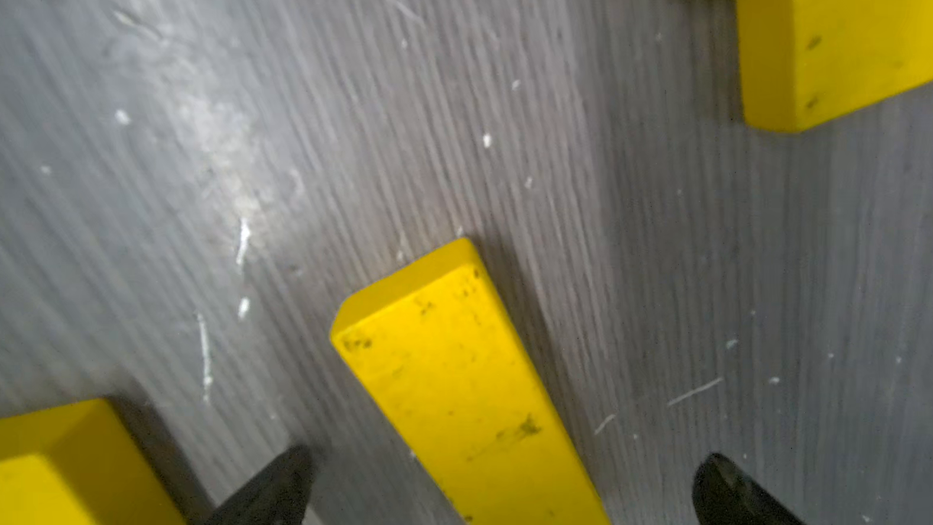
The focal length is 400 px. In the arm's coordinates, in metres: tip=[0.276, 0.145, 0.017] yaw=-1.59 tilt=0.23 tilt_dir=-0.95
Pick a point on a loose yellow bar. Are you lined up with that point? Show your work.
Loose yellow bar: at (477, 414)
Where the gripper would land: (522, 469)
Offset right in the image ~ -0.010 m
Offset up in the image ~ 0.026 m
Image right, in the arm's axes = (cos(yaw), sin(yaw)) = (cos(-1.59), sin(-1.59)) = (-0.019, -1.000)
Image up, in the arm's axes = (-sin(yaw), cos(yaw)) = (1.000, -0.019)
Move = offset right * image right + offset up * image up = -0.010 * (-0.019, -1.000) + 0.026 * (1.000, -0.019) = (0.026, 0.010) m
New position = tip + move = (0.276, 0.145) + (0.026, 0.010) = (0.302, 0.155) m
Length of the move = sqrt(0.026**2 + 0.010**2) = 0.028 m
Lined up (within 0.02 m)? 0.028 >= 0.02, so no
